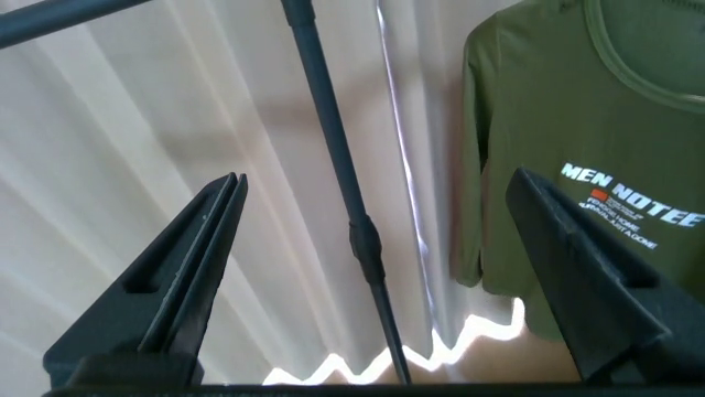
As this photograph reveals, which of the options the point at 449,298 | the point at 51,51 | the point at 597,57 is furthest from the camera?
the point at 449,298

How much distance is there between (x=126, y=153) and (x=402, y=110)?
44.3 centimetres

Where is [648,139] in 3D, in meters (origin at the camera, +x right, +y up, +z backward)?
(0.259, 0.051, -0.305)

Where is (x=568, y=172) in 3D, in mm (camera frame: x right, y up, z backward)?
(228, 27, -368)

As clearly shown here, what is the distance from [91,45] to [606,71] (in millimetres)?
584

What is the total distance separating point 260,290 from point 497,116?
2.094 ft

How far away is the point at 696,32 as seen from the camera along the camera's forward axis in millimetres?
262

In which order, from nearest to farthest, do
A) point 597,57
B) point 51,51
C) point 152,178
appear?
1. point 597,57
2. point 51,51
3. point 152,178

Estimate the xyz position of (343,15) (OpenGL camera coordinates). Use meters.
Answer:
(-0.008, 0.238, -0.463)

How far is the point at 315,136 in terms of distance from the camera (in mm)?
589

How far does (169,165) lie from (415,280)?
22.04 inches

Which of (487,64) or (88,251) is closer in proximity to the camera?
(487,64)

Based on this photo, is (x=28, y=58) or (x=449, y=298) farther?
(x=449, y=298)

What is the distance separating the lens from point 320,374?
109.5 cm

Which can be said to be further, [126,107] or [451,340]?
[451,340]

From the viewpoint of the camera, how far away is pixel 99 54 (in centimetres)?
46.8

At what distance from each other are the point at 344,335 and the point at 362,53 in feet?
2.363

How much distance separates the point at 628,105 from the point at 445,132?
0.321 meters

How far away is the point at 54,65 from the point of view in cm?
46.8

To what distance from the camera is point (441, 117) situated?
0.577 m

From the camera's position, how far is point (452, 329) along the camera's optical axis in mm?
959

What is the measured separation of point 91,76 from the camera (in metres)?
0.485

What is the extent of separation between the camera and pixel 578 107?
327mm
